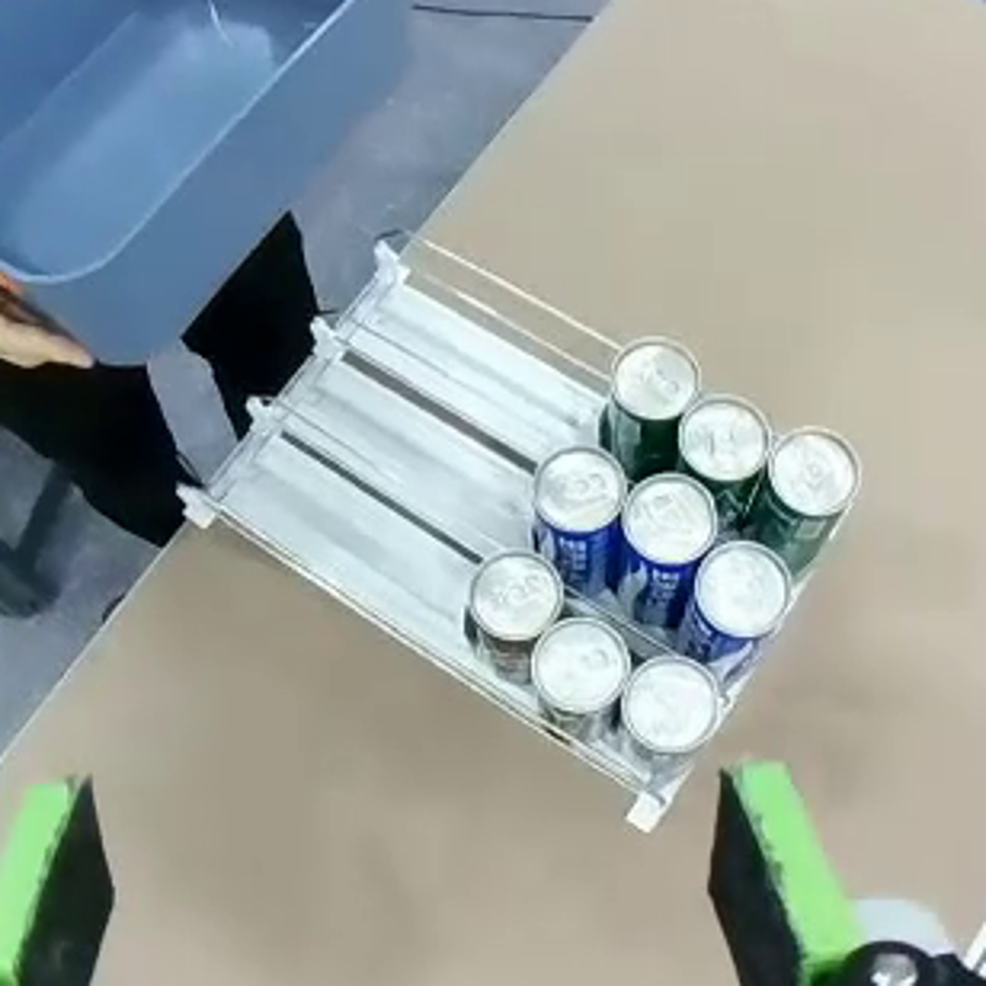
narrower than 7 cm, the blue beverage can at column 581, row 488? (Y/N)
Answer: Y
So how far away from us is the blue beverage can at column 581, row 488 in this picture? Reply in plain English.
Answer: Estimated at 61.8 cm.
